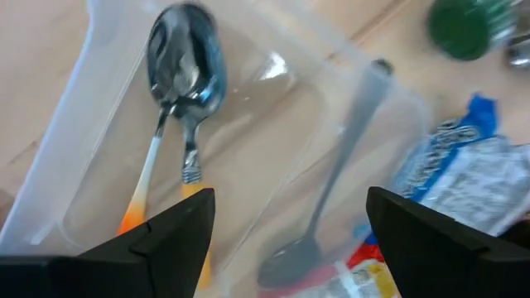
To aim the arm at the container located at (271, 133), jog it 8 millimetres left and 4 millimetres up.
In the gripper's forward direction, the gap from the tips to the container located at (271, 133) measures 79 millimetres.
